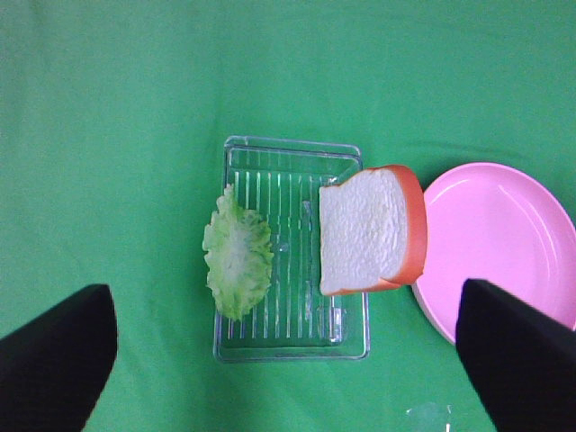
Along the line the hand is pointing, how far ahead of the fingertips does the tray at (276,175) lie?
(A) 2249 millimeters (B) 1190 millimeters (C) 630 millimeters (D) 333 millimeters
(D) 333 millimeters
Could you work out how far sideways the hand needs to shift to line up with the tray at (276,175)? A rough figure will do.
5 millimeters left
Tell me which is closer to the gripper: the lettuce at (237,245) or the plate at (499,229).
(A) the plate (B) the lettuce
(B) the lettuce
